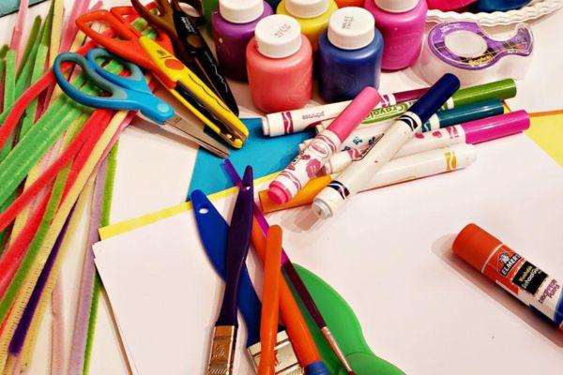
Prompt: Not the pixel distance, the real one: how far is the pink marker at 442,139 from the orange handled scissors at 164,70?
a: 18.9 cm b: 36.7 cm c: 71.2 cm d: 138.0 cm
Response: a

Prompt: The orange handled scissors at 164,70: how long?
a: 4.0 cm b: 25.0 cm c: 13.5 cm d: 7.3 cm
Response: c

Prompt: What's your best estimate of how long the pink marker at 442,139 is?
a: 13.3 cm b: 8.2 cm
Response: a

Prompt: What's the real length of the blue handled scissors at 128,95, longest dimension?
a: 12.9 cm b: 6.3 cm c: 1.5 cm d: 3.0 cm
Response: a

